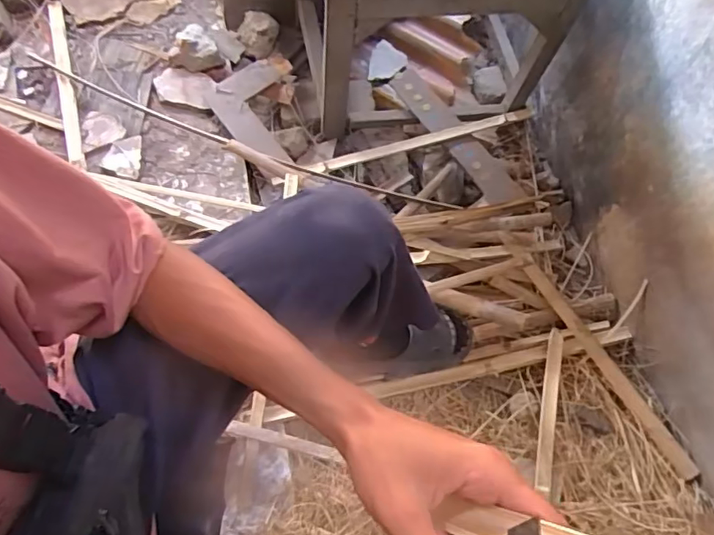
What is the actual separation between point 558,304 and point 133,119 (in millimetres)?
942

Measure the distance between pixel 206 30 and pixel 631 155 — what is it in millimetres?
931

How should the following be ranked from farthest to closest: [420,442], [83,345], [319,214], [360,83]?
[360,83] → [83,345] → [319,214] → [420,442]

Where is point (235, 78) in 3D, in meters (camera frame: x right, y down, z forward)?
(-0.255, -0.398, 1.127)

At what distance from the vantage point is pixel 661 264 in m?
0.89

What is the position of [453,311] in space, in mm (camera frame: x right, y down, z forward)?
(173, 80, 966)

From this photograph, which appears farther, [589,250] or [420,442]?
[589,250]

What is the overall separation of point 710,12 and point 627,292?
18.58 inches

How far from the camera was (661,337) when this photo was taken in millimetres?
921

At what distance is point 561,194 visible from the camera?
110.1 cm

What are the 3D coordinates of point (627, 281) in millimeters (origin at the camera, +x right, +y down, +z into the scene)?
(494, 26, 982)

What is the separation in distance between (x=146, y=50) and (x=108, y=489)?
1087 mm

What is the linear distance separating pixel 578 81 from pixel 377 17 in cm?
43.0

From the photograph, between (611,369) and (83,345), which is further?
(611,369)

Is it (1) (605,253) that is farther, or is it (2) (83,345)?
(1) (605,253)

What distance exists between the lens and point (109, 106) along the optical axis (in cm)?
113.4

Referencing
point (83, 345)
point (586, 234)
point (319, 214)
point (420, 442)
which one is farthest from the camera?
point (586, 234)

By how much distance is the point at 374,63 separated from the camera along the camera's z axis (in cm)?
126.6

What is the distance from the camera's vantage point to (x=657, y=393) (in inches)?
37.03

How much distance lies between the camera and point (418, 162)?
117.0cm

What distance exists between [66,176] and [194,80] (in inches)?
33.56

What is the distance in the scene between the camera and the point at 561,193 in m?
1.10

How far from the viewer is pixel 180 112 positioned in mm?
1141
